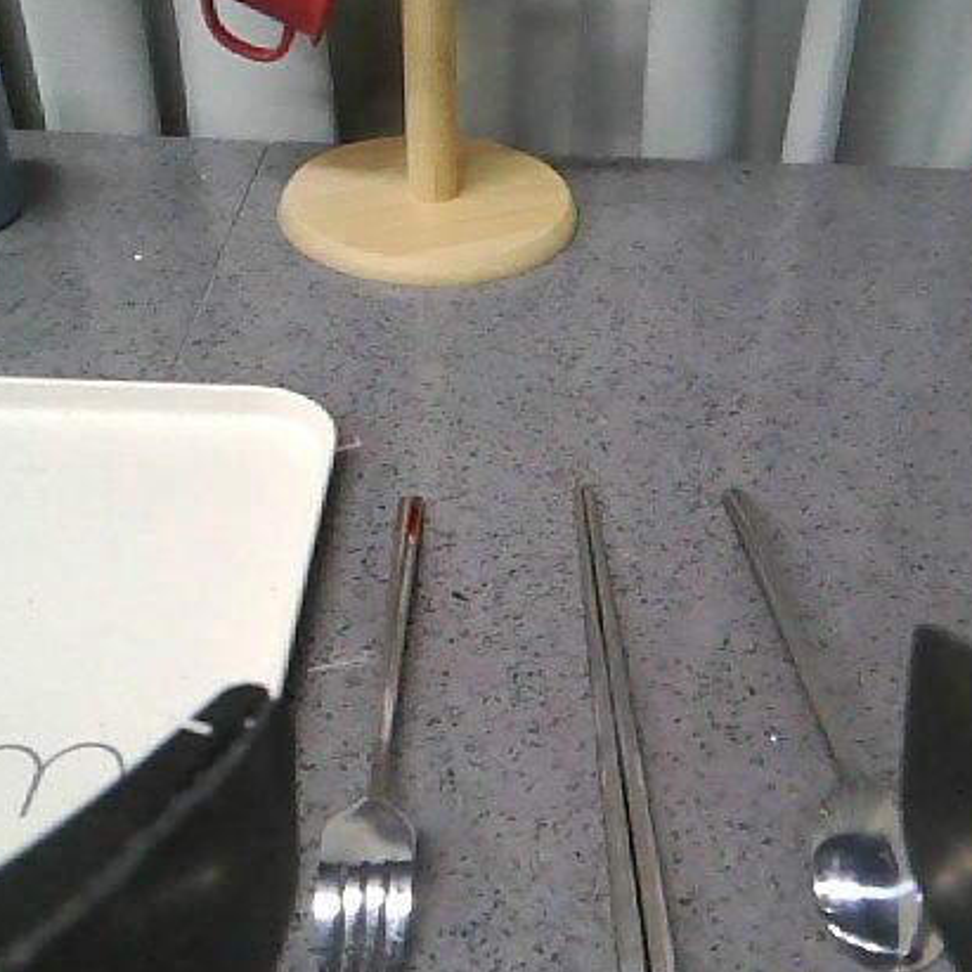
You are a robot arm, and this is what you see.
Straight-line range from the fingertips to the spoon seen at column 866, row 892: 22 centimeters.
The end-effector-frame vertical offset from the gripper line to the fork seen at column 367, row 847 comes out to 13 centimeters down.
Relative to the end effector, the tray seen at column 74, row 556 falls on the left.
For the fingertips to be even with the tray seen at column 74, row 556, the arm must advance 25 centimeters.
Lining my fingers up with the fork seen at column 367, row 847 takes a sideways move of 6 centimeters left.
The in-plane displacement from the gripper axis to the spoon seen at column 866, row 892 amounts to 7 centimeters right and 14 centimeters down.
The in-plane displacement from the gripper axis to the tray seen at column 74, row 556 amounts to 17 centimeters left and 10 centimeters down.
